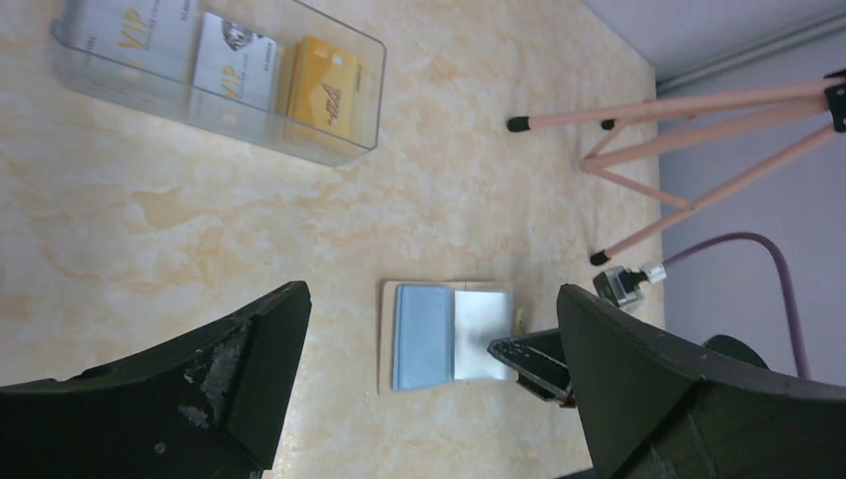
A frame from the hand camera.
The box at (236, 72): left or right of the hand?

Left, that's it.

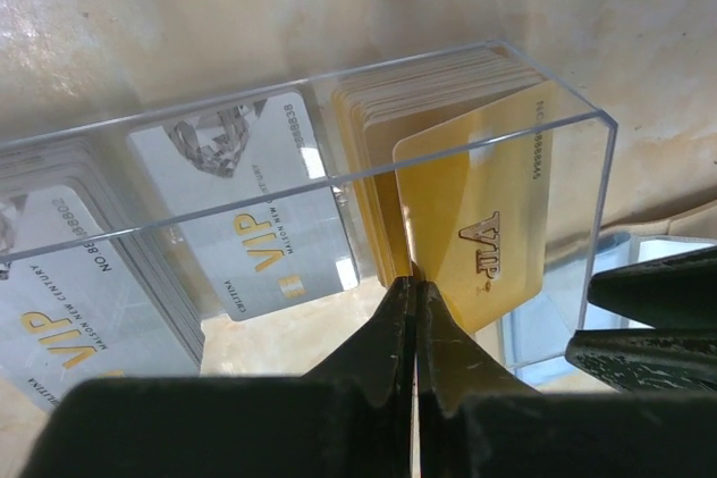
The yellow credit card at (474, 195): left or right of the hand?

Right, that's it.

